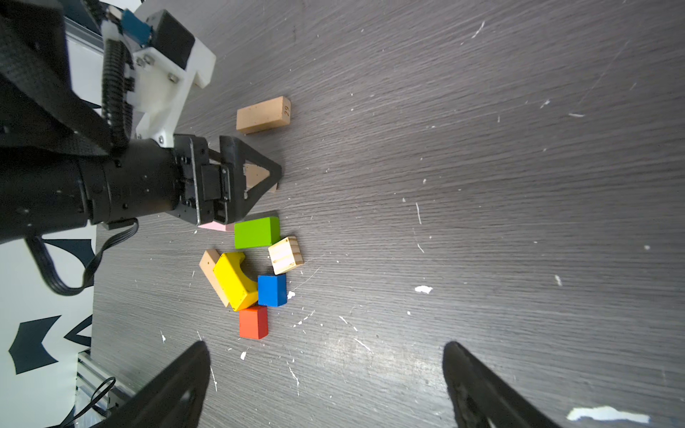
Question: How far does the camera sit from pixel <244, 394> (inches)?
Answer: 11.3 inches

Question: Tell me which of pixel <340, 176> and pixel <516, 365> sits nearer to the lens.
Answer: Pixel <516, 365>

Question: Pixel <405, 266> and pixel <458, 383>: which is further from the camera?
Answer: Pixel <405, 266>

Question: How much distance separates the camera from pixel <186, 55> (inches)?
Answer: 7.2 inches

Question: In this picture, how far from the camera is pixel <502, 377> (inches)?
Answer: 6.3 inches

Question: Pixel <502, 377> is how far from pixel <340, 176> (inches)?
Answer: 7.5 inches

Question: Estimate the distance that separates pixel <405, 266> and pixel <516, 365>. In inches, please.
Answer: 3.5 inches

